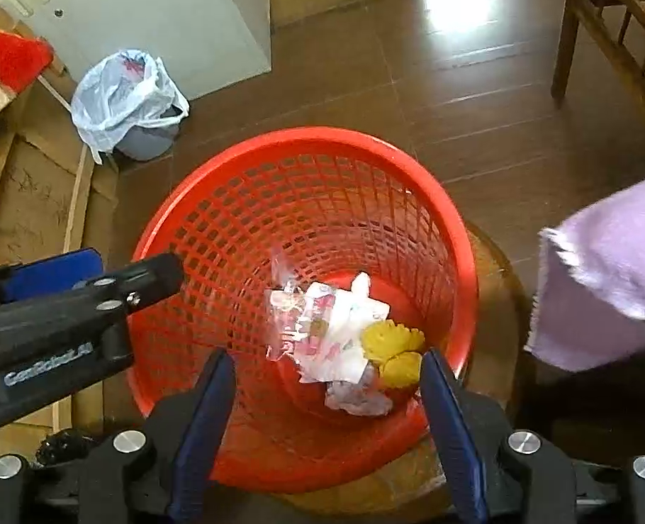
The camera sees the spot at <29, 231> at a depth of 75.1 centimeters.
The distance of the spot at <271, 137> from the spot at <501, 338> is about 25.9 centimeters.
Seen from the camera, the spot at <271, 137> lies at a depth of 26.2 centimeters.
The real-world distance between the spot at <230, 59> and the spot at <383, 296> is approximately 90.5 centimeters.
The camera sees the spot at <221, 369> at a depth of 11.0 centimeters.
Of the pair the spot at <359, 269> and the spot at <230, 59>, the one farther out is the spot at <230, 59>.
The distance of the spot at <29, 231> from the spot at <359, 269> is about 73.2 centimeters.
